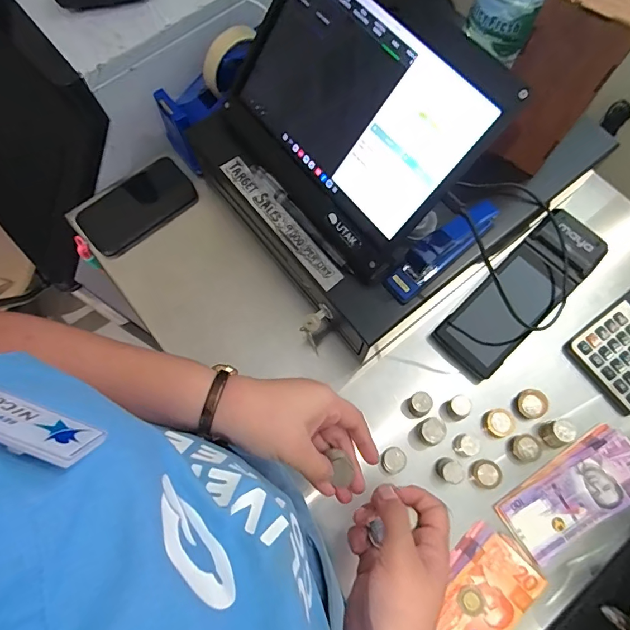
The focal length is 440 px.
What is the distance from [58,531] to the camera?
0.489 ft

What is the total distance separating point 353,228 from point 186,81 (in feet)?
1.092

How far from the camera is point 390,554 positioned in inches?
11.56

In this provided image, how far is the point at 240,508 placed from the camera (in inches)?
10.01

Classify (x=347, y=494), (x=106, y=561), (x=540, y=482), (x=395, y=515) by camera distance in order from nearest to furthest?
(x=106, y=561), (x=395, y=515), (x=347, y=494), (x=540, y=482)

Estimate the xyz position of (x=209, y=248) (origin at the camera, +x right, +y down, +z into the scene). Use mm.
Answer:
(-140, -88, 582)

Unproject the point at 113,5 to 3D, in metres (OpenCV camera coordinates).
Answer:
(-0.237, -0.364, 0.516)

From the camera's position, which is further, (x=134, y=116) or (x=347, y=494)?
(x=134, y=116)

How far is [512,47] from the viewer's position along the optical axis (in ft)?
1.374

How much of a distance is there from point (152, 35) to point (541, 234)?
19.96 inches

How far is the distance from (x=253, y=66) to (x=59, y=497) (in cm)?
44.7

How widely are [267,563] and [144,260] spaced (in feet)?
1.464

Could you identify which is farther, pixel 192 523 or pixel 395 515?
pixel 395 515

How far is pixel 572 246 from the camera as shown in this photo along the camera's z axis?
50.7 cm

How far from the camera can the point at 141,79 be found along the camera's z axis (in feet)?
1.749

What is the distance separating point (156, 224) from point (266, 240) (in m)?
0.168

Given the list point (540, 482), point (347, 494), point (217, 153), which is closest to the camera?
point (347, 494)

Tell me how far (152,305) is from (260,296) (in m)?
0.137

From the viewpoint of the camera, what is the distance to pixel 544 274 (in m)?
0.506

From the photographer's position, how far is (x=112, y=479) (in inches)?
6.98

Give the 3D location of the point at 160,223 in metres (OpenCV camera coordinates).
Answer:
(-0.207, -0.122, 0.585)

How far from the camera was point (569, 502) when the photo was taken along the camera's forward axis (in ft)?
1.535
